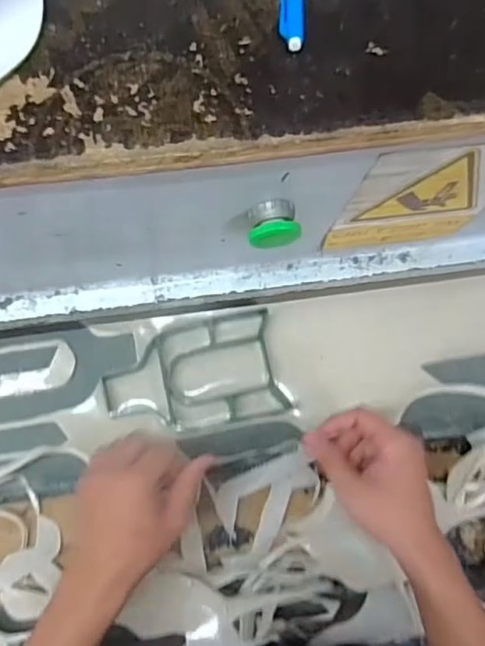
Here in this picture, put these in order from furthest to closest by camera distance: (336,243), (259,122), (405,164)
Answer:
(336,243)
(405,164)
(259,122)

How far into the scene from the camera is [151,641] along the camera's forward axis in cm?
50.6

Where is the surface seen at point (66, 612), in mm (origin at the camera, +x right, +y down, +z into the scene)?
(-131, 216, 392)

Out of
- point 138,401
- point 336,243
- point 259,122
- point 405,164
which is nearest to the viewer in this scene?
point 259,122

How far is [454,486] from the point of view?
1.891ft

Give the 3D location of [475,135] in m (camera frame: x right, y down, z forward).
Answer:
(0.137, -0.109, 0.357)

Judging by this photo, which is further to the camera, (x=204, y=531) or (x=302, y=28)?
(x=204, y=531)

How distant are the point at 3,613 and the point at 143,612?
143 mm

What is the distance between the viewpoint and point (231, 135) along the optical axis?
12.96 inches

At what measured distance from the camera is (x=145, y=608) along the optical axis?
0.506m

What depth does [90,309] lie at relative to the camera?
518 millimetres

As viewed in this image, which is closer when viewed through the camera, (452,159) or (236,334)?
(452,159)

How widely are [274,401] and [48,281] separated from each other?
0.255m

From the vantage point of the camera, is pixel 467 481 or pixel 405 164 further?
pixel 467 481

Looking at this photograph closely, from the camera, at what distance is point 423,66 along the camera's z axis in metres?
0.353

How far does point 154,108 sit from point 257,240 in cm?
12.6

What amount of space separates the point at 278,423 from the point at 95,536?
0.775 ft

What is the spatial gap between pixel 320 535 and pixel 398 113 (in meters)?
0.404

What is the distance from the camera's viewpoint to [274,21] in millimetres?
352

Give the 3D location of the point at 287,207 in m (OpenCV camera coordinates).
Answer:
(0.031, -0.081, 0.415)

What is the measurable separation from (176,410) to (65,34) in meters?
0.342

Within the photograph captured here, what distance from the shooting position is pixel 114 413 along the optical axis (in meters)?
0.561

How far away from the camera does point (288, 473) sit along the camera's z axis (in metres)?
0.579
